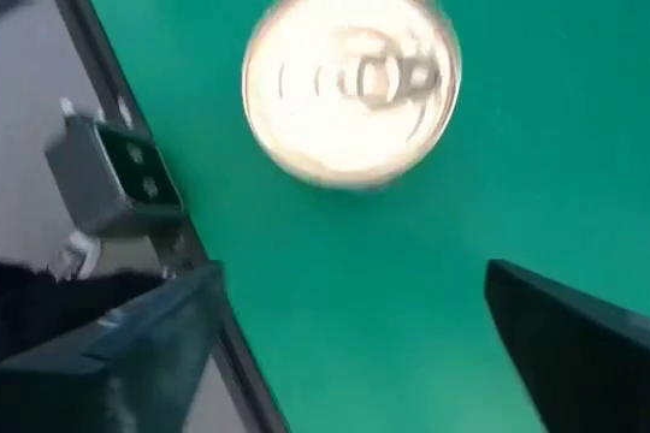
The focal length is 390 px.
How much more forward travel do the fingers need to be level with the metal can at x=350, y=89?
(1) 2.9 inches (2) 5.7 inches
1
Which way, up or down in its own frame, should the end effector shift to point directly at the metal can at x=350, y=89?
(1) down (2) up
2
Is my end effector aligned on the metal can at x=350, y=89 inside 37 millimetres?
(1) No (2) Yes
1
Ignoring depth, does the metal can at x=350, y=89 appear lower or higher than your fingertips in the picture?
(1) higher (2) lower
1
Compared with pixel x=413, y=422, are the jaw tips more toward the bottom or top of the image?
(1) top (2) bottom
1
